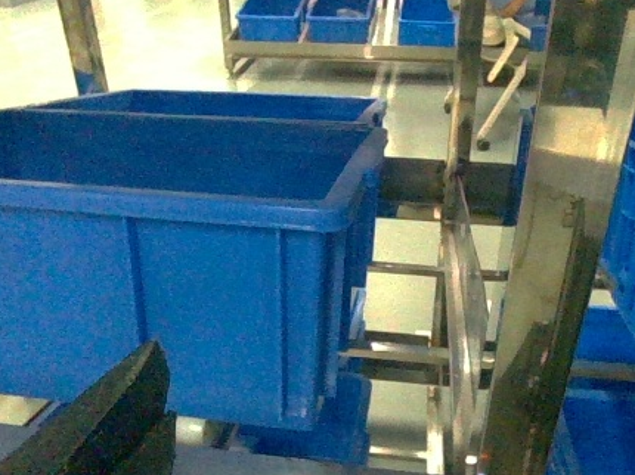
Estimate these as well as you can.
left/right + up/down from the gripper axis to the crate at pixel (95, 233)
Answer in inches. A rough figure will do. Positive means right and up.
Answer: [-7, -5]
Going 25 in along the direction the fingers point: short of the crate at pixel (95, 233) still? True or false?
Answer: false
